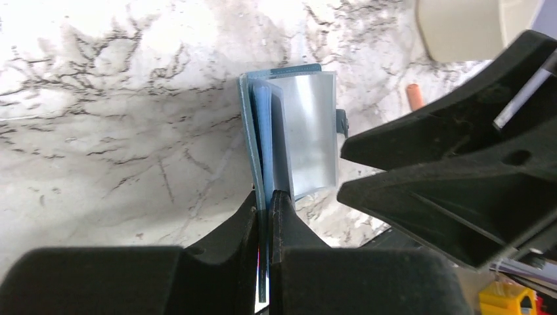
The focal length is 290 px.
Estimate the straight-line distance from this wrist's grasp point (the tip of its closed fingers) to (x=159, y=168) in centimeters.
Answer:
7.2

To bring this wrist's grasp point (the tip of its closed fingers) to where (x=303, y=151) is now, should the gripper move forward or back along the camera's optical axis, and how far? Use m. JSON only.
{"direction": "forward", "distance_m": 0.059}

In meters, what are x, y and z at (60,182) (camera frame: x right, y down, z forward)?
(-0.113, 0.011, 0.144)

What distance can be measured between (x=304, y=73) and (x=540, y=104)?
0.425 ft

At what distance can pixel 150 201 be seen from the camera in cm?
17.3

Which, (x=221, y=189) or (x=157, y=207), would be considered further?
(x=221, y=189)

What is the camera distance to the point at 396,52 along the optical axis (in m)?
0.302

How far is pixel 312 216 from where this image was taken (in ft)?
0.878

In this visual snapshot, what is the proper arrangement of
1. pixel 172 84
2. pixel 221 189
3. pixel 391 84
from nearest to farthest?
pixel 172 84
pixel 221 189
pixel 391 84

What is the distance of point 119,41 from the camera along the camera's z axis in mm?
148

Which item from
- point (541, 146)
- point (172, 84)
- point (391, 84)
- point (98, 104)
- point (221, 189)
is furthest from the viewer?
point (391, 84)

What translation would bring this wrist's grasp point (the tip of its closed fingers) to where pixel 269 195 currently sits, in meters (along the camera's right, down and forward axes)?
(0.002, -0.004, -0.027)

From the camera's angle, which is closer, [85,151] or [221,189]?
[85,151]

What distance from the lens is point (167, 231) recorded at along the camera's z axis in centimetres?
18.3

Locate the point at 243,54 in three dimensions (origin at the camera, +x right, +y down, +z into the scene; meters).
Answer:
(-0.026, -0.073, 0.193)

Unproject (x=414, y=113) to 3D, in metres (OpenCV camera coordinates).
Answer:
(0.082, -0.029, 0.175)

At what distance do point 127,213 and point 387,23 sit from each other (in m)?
0.285

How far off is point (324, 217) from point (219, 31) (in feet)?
0.616

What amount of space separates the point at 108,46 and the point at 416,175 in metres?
0.168

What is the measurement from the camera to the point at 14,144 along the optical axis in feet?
0.428

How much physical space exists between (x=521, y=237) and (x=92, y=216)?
0.213 m

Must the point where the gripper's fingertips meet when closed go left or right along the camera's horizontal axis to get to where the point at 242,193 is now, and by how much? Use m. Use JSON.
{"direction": "left", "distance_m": 0.022}

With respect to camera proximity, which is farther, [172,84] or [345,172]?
[345,172]

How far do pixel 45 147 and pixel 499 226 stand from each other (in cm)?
22.4

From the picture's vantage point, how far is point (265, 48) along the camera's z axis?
0.665ft

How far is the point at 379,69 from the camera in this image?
288 mm

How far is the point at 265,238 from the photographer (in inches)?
4.29
